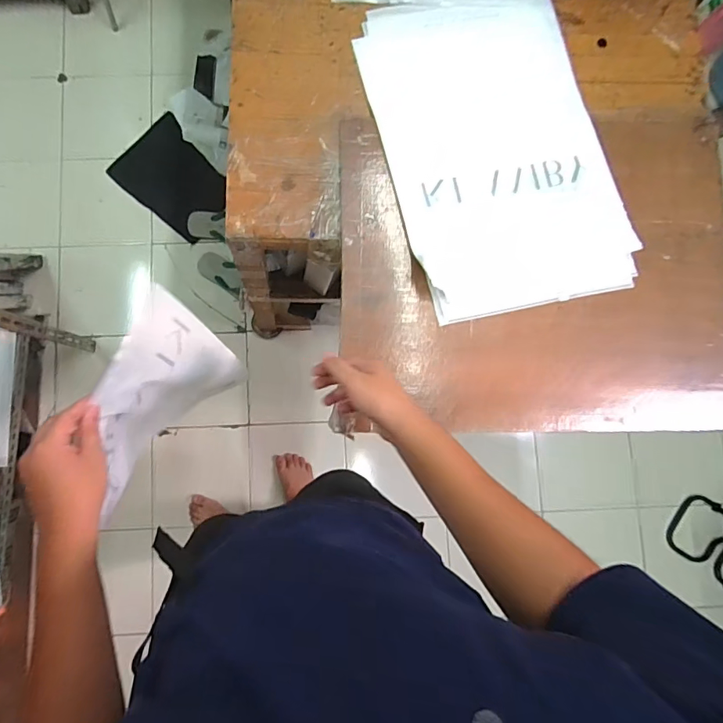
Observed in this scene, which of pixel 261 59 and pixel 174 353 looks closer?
pixel 174 353

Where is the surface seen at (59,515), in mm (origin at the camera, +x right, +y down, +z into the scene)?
(-282, 143, 398)

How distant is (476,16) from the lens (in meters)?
0.774

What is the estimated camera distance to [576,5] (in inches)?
31.65

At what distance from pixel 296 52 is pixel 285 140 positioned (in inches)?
6.13

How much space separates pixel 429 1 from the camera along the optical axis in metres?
0.765

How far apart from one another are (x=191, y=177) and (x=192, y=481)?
1.002 meters

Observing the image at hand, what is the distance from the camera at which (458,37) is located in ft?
2.510

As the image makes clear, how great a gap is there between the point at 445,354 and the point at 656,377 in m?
0.319

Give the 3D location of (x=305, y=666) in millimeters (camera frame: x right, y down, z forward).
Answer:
(-35, 177, 273)

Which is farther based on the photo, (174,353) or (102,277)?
(102,277)

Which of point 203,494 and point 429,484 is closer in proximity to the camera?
point 429,484

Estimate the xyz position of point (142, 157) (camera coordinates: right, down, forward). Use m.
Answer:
(-0.748, -0.690, 1.463)

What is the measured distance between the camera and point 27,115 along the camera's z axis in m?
1.435

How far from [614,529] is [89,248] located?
6.453 feet

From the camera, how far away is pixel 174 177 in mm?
1477

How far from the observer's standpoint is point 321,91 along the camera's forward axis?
2.354ft

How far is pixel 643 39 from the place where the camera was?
82.3 centimetres

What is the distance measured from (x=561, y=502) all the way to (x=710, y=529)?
0.442 meters

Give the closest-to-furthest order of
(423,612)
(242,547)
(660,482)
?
(423,612) → (242,547) → (660,482)

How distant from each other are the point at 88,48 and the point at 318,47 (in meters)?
1.317

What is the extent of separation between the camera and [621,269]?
0.741m

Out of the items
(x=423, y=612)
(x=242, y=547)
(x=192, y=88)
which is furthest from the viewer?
(x=192, y=88)
